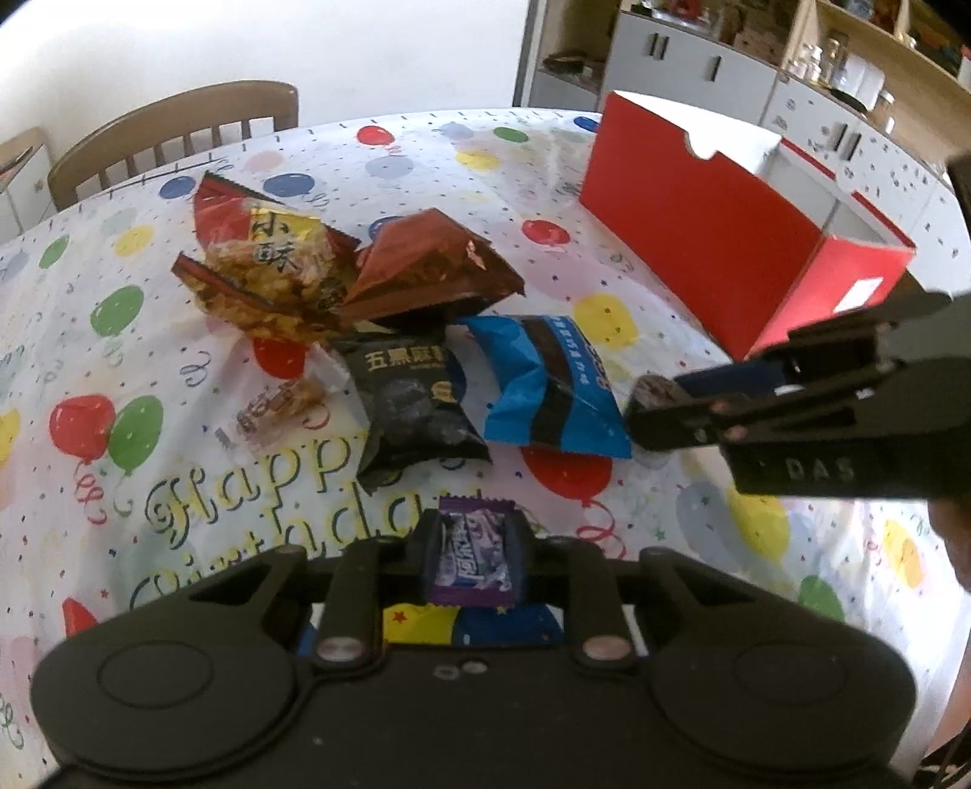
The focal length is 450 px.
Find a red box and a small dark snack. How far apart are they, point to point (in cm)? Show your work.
Red box: pixel (753, 237), depth ≈ 21.4 cm
Small dark snack: pixel (419, 423), depth ≈ 17.2 cm
Offset across the image ≈ 21.2 cm
Depth offset = 21.4 - 17.2 = 4.2 cm
Total distance = √(offset across the image² + depth offset²) = √(21.2² + 4.2²) = 21.6 cm
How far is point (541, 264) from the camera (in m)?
0.27
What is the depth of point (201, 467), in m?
0.17
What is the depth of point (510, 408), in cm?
17.8
